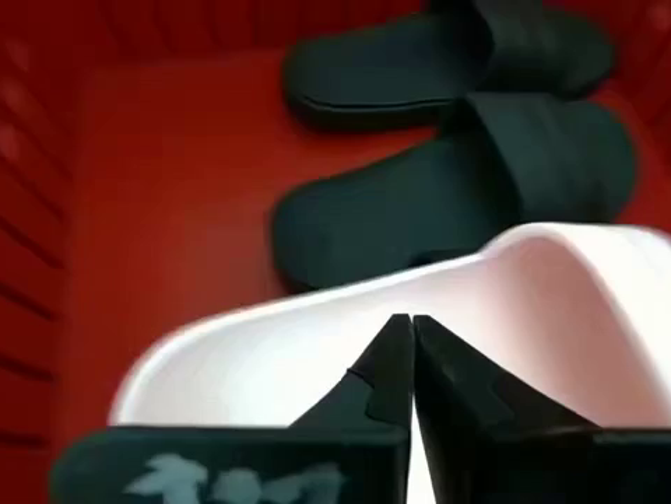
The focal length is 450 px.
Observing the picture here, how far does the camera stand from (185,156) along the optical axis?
0.999ft

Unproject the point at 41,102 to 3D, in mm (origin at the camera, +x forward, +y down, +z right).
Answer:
(273, -87, -172)

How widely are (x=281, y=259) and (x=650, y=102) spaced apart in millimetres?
274

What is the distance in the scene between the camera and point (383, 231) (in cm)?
25.2

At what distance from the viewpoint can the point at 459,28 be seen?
30.7cm

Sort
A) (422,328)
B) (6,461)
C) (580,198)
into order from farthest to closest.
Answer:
(580,198)
(6,461)
(422,328)

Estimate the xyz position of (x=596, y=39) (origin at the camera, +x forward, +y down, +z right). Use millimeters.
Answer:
(319, -158, 194)

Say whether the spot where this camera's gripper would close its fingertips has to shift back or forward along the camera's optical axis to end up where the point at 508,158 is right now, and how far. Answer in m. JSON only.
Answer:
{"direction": "forward", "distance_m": 0.125}

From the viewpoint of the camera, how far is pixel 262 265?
26.8 cm

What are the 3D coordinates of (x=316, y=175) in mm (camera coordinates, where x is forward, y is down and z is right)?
(300, -50, -12)

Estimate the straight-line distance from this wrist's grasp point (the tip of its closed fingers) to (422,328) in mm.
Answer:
16

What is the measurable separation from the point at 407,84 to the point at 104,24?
20.8cm

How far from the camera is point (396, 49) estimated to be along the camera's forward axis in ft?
1.047

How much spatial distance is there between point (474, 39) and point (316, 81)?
0.111m

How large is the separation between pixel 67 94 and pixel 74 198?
74 millimetres

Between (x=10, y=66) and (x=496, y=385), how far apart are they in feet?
0.969

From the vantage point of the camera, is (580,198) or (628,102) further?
(628,102)

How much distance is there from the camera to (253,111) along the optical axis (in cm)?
32.4

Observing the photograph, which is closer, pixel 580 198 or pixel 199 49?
pixel 580 198

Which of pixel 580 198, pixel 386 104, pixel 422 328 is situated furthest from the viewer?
pixel 386 104

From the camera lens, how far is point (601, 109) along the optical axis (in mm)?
295

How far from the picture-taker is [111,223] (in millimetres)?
279

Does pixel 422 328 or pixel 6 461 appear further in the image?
pixel 6 461

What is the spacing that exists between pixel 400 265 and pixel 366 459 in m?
0.210

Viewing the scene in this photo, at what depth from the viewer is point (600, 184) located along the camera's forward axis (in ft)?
0.847

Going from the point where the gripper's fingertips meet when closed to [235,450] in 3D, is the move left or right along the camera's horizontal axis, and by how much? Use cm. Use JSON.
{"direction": "left", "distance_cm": 2.6}

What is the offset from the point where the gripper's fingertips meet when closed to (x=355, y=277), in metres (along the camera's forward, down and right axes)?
(0.129, -0.006, -0.007)
